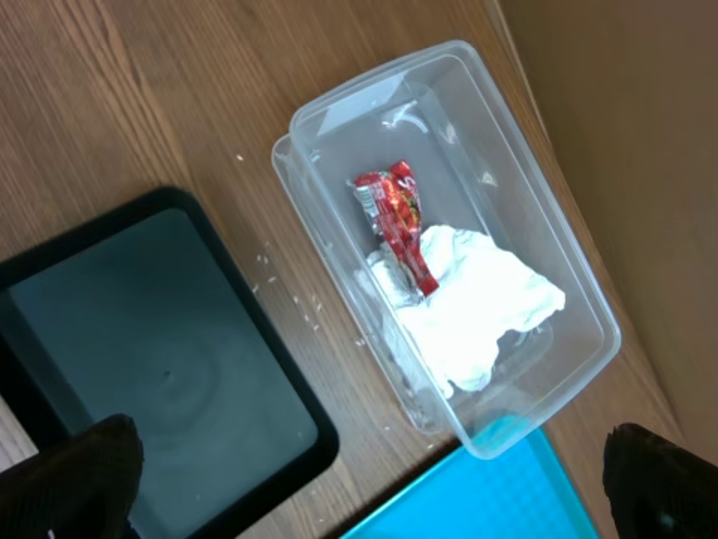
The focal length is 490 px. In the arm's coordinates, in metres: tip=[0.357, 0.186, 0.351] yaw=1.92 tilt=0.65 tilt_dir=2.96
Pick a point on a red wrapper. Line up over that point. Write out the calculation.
Red wrapper: at (385, 189)
Spot straight below the gripper: (228, 345)
Error right in the picture ≈ 0.137 m
Error up in the picture ≈ 0.147 m
Picture right, in the arm's axes = (cos(yaw), sin(yaw)) = (cos(1.92), sin(1.92)) = (-0.342, 0.940)
Picture up, in the arm's axes = (-sin(yaw), cos(yaw)) = (-0.940, -0.342)
Move = error right × picture right + error up × picture up = 0.137 × (-0.342, 0.940) + 0.147 × (-0.940, -0.342) = (-0.185, 0.079) m
Goal = tip + move = (0.357, 0.186) + (-0.185, 0.079) = (0.172, 0.265) m
Length of the move = √((-0.185)² + 0.079²) = 0.201 m
Already lined up (within 0.02 m)? 0.201 ≥ 0.02, so no
